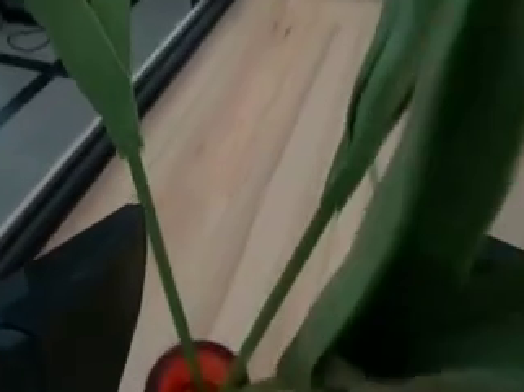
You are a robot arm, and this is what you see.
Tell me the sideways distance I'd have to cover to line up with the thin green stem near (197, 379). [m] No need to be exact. left 0.02
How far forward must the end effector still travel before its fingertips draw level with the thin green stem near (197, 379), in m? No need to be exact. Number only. 0.05
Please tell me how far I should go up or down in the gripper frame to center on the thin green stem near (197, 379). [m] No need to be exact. down 0.08
